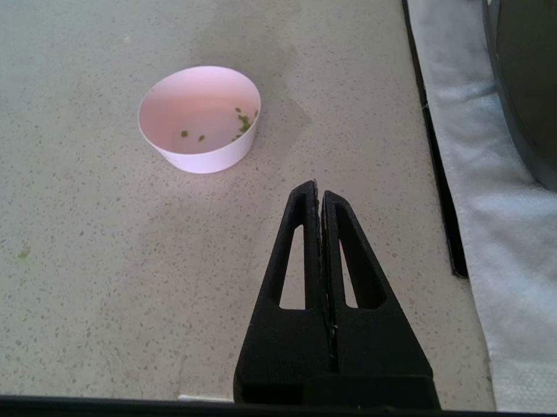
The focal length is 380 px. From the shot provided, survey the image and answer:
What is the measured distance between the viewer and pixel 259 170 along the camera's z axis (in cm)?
37.7

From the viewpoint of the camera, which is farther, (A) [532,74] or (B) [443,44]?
(B) [443,44]

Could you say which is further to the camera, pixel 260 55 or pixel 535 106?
pixel 260 55

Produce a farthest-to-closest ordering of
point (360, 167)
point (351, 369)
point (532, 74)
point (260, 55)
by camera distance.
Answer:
point (260, 55), point (360, 167), point (532, 74), point (351, 369)

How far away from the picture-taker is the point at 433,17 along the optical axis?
1.583ft

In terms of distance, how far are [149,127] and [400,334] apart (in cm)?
34.0

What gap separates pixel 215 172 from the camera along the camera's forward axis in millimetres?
376

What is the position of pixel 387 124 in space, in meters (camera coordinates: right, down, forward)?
(0.118, -0.090, 0.408)

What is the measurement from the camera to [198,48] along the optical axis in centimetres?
48.4

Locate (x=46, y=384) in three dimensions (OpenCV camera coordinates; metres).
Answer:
(-0.176, 0.134, 0.282)

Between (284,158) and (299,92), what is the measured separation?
100 millimetres

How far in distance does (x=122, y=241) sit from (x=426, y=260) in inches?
10.55

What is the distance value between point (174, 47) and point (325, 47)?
193mm

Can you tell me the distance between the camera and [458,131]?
38.5 centimetres

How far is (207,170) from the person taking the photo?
362 mm

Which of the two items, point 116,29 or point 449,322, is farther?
point 116,29

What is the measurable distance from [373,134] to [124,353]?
0.313 metres

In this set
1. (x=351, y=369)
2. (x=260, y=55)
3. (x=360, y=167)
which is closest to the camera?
(x=351, y=369)

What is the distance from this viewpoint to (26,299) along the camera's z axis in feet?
1.030

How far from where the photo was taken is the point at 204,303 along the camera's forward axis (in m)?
0.307

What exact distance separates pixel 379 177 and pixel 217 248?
170 mm

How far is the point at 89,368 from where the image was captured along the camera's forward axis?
28.5 cm

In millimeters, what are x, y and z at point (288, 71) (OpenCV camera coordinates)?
(12, -165, 458)
